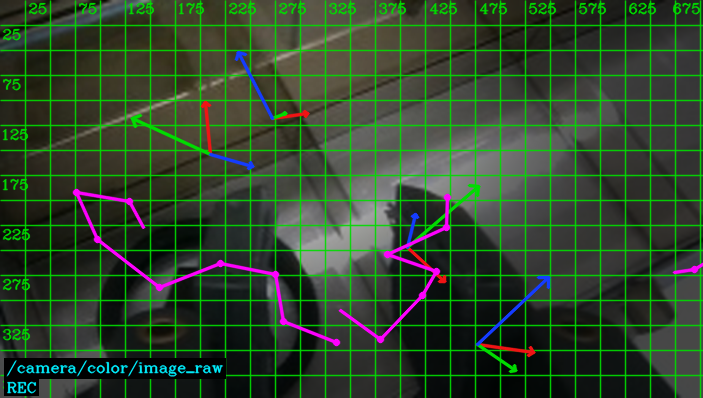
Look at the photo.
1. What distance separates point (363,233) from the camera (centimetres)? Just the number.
15.1
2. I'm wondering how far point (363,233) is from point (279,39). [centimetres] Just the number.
5.5
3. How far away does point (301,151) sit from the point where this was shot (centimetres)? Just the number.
15.6
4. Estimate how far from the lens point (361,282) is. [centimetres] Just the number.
14.5
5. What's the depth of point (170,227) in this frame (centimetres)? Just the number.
13.7
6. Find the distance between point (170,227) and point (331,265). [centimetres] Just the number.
4.0
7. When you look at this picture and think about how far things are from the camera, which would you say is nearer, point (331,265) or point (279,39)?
point (279,39)
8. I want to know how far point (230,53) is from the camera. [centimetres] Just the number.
11.2
